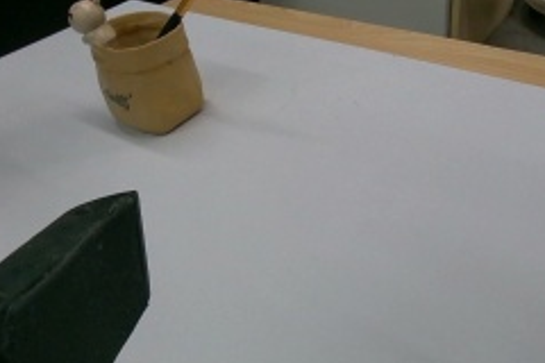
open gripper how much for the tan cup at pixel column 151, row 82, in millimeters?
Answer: I'd put it at 75 millimeters.
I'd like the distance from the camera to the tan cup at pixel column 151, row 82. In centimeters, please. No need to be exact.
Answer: Around 38 centimeters.
